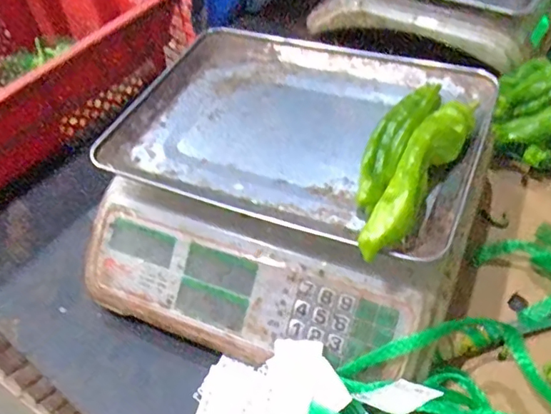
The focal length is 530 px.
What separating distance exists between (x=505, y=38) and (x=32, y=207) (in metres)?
0.60

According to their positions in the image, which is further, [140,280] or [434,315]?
[140,280]

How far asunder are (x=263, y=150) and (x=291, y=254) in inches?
4.19

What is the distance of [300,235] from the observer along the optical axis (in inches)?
17.55

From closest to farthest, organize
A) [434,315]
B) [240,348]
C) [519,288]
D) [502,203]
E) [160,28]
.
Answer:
1. [434,315]
2. [240,348]
3. [519,288]
4. [502,203]
5. [160,28]

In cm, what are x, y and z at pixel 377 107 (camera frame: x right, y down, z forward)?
(10.0, -9.8, 51.8)

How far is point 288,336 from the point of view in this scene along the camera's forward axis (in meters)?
0.44

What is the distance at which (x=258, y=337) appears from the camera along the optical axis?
1.476 ft

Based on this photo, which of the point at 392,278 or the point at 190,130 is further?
the point at 190,130

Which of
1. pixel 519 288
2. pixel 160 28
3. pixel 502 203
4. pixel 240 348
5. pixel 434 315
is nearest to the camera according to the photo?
pixel 434 315

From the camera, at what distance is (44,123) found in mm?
660

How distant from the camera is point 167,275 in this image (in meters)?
0.48

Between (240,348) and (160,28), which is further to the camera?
(160,28)

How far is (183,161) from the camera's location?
19.24 inches

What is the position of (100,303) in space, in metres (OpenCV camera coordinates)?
(-0.167, 0.092, 0.504)

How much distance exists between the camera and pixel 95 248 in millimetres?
508

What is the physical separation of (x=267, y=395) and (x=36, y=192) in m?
0.40

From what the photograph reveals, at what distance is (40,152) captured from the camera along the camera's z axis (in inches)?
26.34

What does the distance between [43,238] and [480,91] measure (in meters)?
0.49

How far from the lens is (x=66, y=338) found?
525 mm

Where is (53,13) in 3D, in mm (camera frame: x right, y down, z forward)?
(-368, -320, 871)

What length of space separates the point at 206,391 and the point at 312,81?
0.32m

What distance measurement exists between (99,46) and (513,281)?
55.1cm
